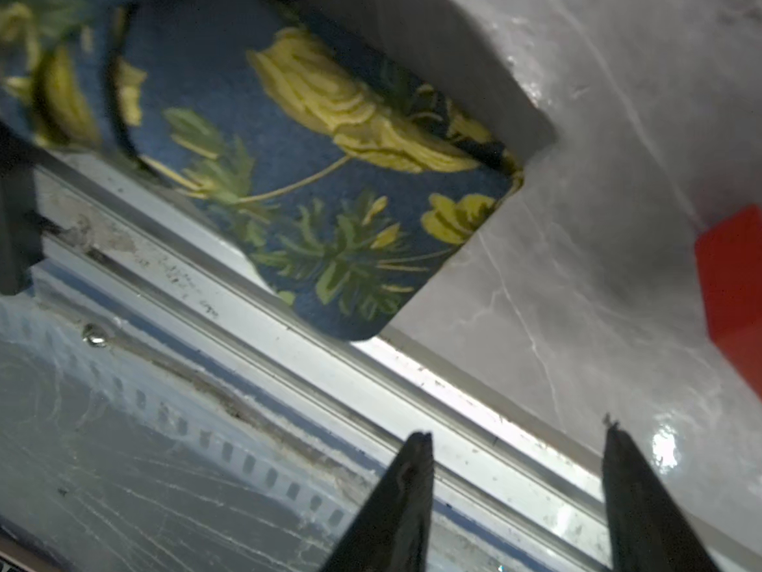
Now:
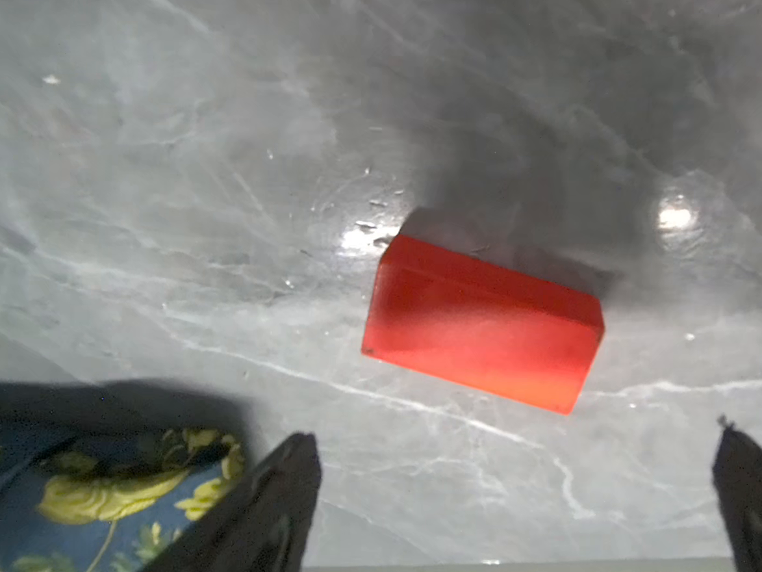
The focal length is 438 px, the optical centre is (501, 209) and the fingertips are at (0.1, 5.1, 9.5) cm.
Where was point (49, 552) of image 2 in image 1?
[232, 132]
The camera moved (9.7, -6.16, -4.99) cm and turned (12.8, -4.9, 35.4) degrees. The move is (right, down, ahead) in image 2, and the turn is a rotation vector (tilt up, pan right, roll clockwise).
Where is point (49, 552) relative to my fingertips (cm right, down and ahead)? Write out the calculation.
Match in image 1: (232, 132)
Lens distortion: small
With the camera's turn undone = (232, 132) rotated by (-12.8, 4.9, -35.4) degrees = (307, 381)
Disparity in x = 307 - 49 = 258 px
Pixels from centre = 307 - 501 = -194 px
Depth = (focal length * move right - pixels from centre * move ahead) / disparity = (438 * 9.7 - (-194) * (-4.99)) / 258 = (4248.6 - 968.06) / 258 = 3280.54 / 258 = 12.7 cm
Right of the camera: about -13.1 cm
Down from the camera: about 9.3 cm
Offset = (right, down, depth) - fingertips = (-13.1, 9.3, 12.7) - (0.1, 5.1, 9.5) = (-13.2, 4.2, 3.2) cm
Between the fingers? no
